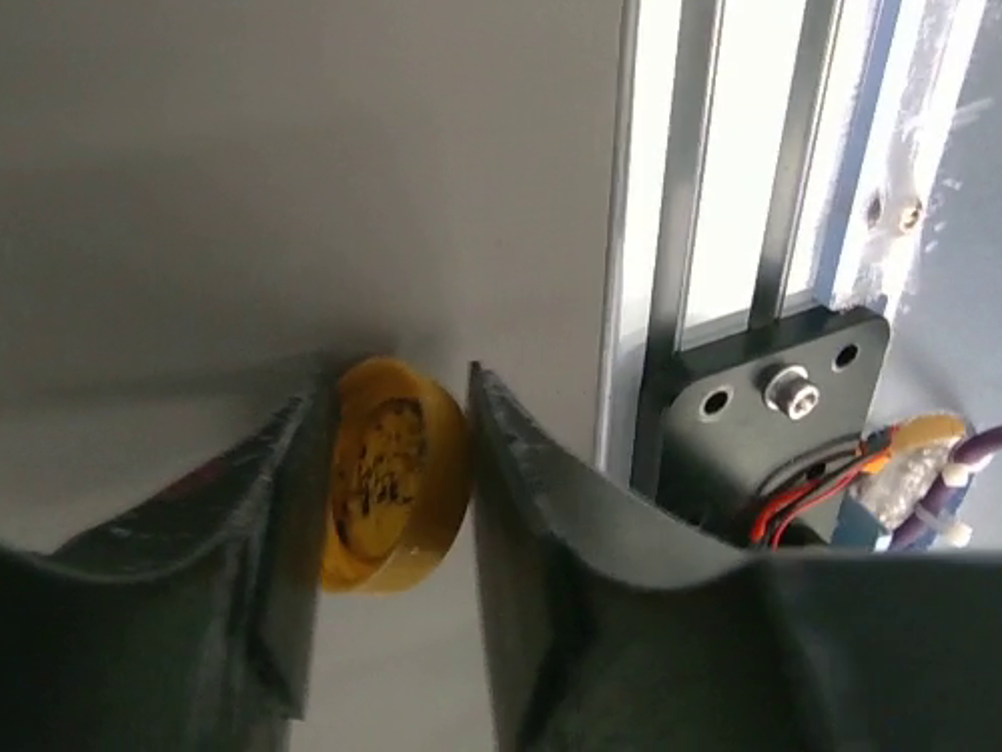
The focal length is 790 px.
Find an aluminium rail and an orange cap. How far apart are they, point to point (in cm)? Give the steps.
Aluminium rail: pixel (740, 91), depth ≈ 15.6 cm
Orange cap: pixel (385, 472), depth ≈ 13.4 cm
Offset across the image ≈ 9.9 cm
Depth offset = 15.6 - 13.4 = 2.2 cm
Total distance = sqrt(offset across the image^2 + depth offset^2) = sqrt(9.9^2 + 2.2^2) = 10.1 cm
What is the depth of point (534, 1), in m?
0.13
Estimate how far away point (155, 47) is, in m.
0.11
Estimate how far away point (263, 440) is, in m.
0.10
